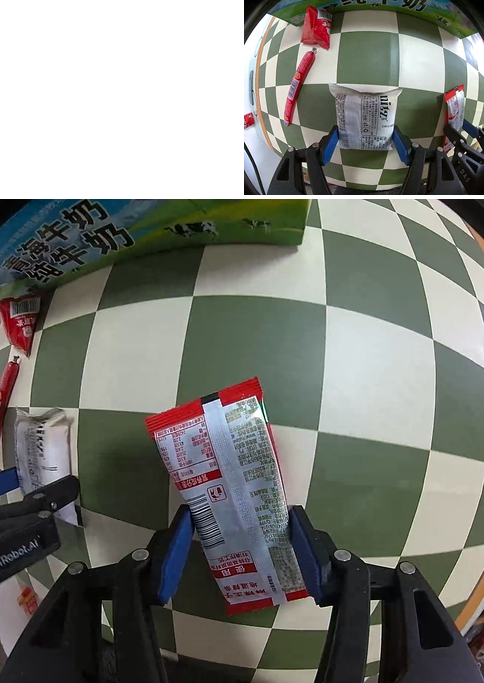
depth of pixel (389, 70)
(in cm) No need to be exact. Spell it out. Ten centimetres
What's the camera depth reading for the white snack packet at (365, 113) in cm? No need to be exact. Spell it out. Nine centimetres
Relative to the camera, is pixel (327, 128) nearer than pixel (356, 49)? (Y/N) N
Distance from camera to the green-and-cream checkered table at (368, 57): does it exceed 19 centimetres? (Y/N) N
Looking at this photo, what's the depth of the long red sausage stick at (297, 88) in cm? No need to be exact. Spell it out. Eleven centimetres
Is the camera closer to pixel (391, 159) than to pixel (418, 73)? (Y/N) N
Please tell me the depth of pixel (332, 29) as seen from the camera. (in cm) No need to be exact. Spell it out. Nine centimetres
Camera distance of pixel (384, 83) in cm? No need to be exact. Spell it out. Ten centimetres
